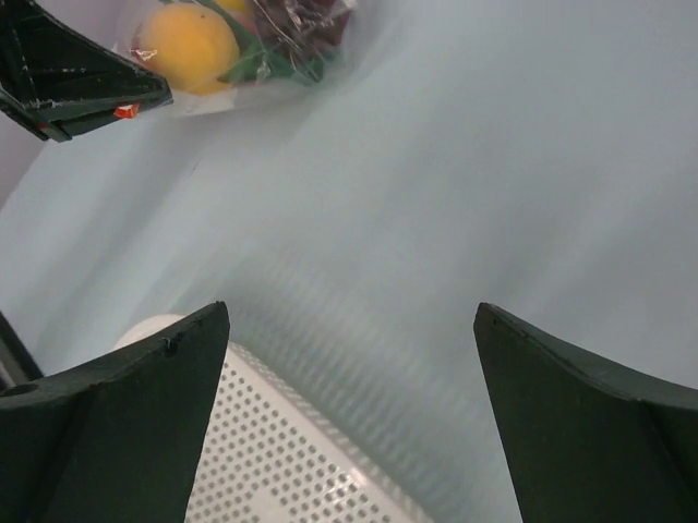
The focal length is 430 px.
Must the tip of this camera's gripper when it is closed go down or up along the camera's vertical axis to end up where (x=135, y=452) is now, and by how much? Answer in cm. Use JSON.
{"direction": "down", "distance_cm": 2.4}

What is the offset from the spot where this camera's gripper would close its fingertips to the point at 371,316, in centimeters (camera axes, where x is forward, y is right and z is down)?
(24.1, 1.9, 3.6)

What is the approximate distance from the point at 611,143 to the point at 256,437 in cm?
40.9

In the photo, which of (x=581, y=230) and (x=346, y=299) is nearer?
(x=581, y=230)

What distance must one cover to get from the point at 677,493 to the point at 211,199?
0.48 metres

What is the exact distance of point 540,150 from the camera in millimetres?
374

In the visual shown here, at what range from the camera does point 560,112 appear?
1.230ft

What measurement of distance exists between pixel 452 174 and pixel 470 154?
2.6 centimetres

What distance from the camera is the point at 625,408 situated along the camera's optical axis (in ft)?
0.22

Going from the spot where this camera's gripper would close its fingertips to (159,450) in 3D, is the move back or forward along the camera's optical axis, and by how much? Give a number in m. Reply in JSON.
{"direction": "back", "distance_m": 0.051}

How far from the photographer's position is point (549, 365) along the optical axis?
0.307 ft

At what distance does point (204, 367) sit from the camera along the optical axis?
12.8cm

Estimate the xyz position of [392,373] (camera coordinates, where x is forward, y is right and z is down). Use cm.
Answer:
(37.5, 3.5, 10.1)

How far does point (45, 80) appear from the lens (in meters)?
0.29

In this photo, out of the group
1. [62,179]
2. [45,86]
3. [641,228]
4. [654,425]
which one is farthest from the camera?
[62,179]

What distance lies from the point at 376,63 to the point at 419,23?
0.06 meters

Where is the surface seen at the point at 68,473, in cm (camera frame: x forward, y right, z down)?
(6.8, -4.6, 3.5)

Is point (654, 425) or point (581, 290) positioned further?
point (581, 290)

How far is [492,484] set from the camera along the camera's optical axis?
0.34m

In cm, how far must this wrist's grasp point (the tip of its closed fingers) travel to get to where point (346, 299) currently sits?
25.4

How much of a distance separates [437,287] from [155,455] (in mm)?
305

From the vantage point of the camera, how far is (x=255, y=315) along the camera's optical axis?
43.6 cm

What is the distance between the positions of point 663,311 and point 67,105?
462 mm

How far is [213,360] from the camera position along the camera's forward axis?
136mm

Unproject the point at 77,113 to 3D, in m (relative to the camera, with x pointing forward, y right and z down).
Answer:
(0.302, -0.195, -0.103)

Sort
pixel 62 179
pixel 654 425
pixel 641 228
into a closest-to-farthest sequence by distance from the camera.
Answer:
pixel 654 425 < pixel 641 228 < pixel 62 179

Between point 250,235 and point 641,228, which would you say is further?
point 250,235
